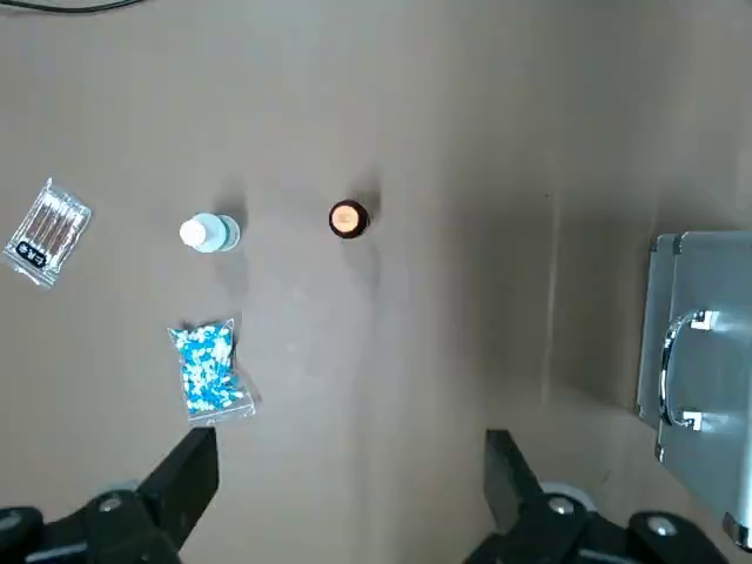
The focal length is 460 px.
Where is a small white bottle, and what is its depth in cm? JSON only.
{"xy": [207, 232], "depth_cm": 51.4}
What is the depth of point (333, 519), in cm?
64.0
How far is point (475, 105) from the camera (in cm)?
57.4
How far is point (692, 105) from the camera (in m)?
0.568
